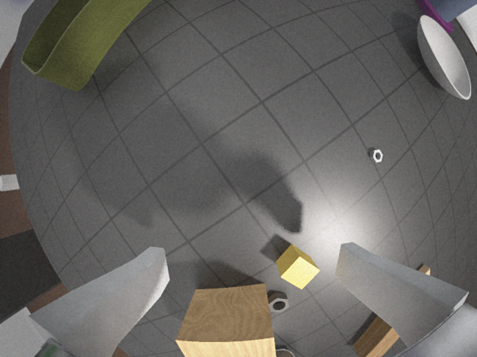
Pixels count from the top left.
Question: What's the approach distance from the fingertips to the nut at [373, 155]?
Answer: 0.033 m.

Question: How much space is there between your fingertips and the block at [373, 336]?
Answer: 0.199 m.

Question: Please say if the block at [228, 323] is on the left or right of the tool.
Answer: Left.

Question: Which way and how far, on each of its three axes, should the hand travel to reach the surface at [71, 133]?
Answer: Left: 0.177 m / up: 0.090 m / forward: 0.051 m.

Question: what's the side-to-side gap from the fingers to the block at [297, 267]
Answer: Right: 0.029 m.

Question: Along the gripper's pointing direction, how far is the fingertip plane from the block at [297, 267]?
Answer: 0.017 m.

